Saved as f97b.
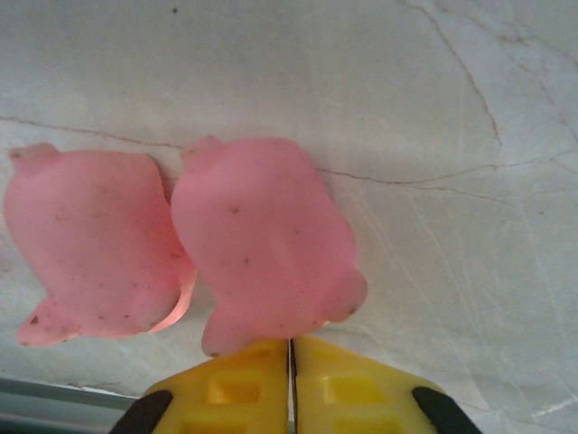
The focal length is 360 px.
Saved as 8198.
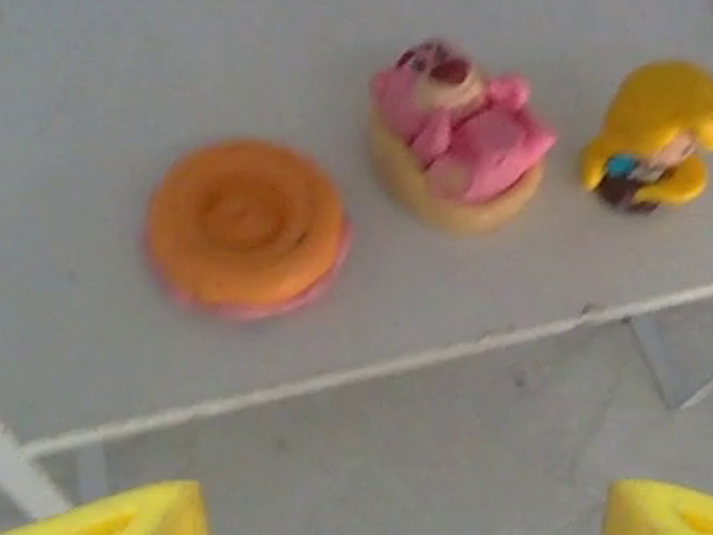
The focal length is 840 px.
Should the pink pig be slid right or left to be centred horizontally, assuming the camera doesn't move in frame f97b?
right
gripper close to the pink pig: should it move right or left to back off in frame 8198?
left
